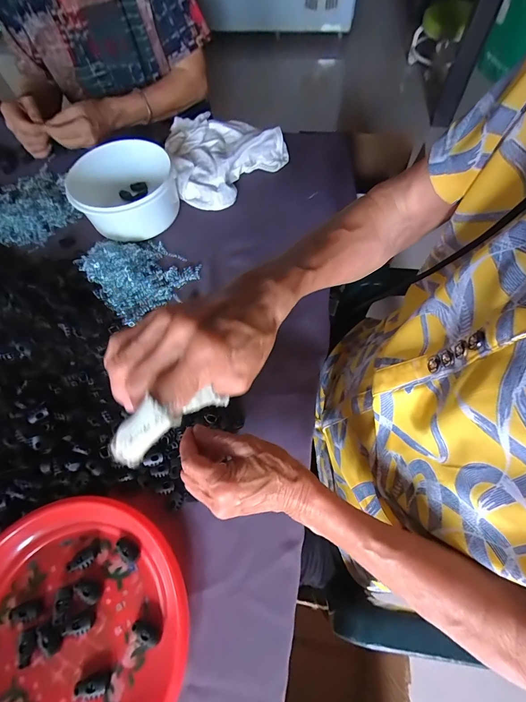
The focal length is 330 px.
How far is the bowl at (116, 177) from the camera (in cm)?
52.4
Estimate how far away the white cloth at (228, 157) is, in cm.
59.4
